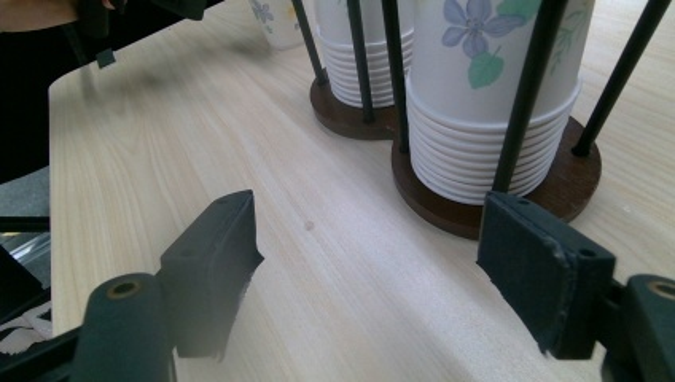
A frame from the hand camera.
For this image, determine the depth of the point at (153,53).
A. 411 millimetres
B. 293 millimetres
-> A.
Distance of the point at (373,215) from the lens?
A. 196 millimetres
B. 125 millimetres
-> A.
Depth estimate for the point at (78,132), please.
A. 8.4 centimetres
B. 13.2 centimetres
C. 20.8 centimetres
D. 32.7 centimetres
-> D.
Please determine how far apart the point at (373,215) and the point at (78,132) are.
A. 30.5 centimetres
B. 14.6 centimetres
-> A.
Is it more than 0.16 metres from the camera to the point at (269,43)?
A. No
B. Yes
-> B.
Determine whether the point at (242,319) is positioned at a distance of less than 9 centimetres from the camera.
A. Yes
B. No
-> B.
